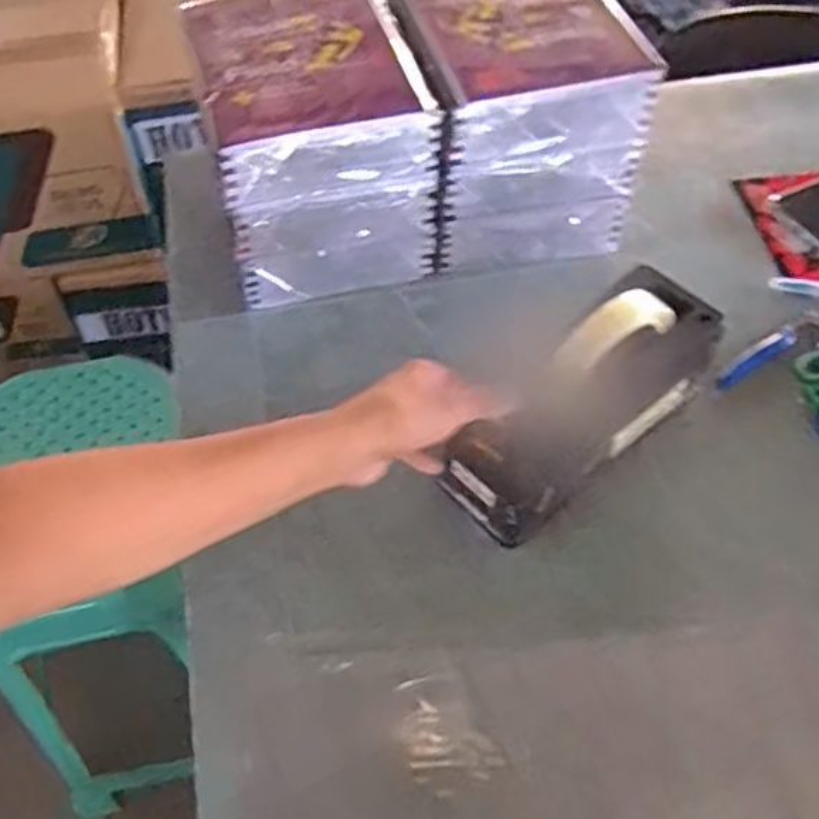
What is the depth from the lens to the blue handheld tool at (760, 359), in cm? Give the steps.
Opposite edges: (714, 385), (796, 330)
Actual span across the line of sight ≈ 7.6 cm
Span in pixels = sqrt((796 - 714)^2 + (385 - 330)^2) = 99 px
Focal length ≈ 830 px
Depth = focal length * actual span / span in pixels = 830 * 7.6 / 99 = 63.7 cm
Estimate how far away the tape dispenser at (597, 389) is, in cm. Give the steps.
Opposite edges: (469, 515), (698, 297)
Actual span across the line of sight ≈ 21.1 cm
Span in pixels = sqrt((698 - 469)^2 + (515 - 297)^2) = 316 px
Depth = focal length * actual span / span in pixels = 830 * 21.1 / 316 = 55.4 cm
